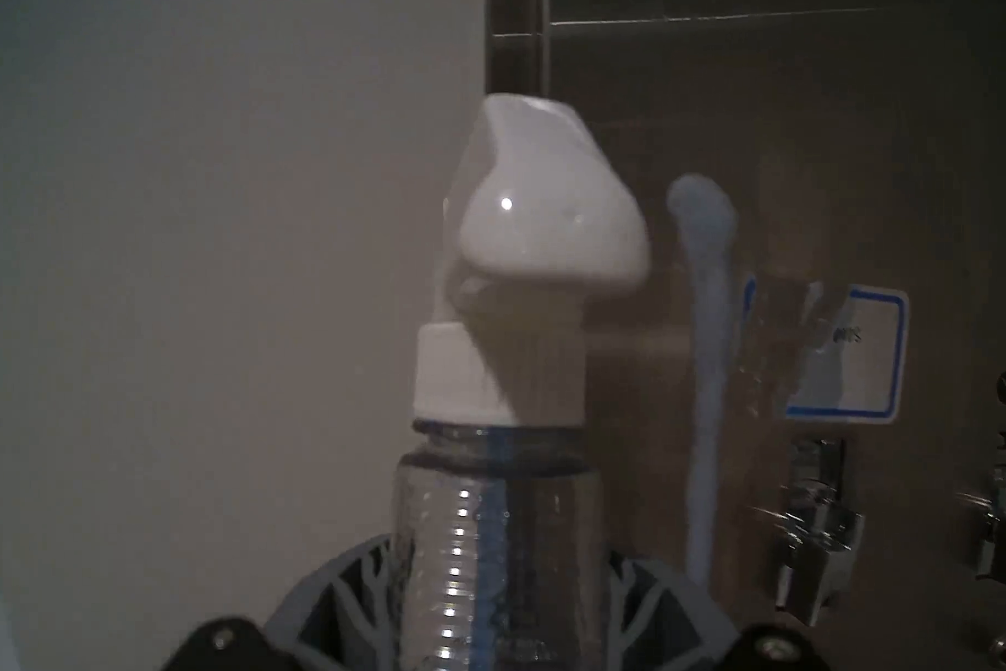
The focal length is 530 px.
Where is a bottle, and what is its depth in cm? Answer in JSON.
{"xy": [496, 579], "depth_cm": 8.0}
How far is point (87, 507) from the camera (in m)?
0.250
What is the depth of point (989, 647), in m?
0.246
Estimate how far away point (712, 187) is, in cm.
20.4
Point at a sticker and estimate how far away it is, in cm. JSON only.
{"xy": [853, 375], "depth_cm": 21.8}
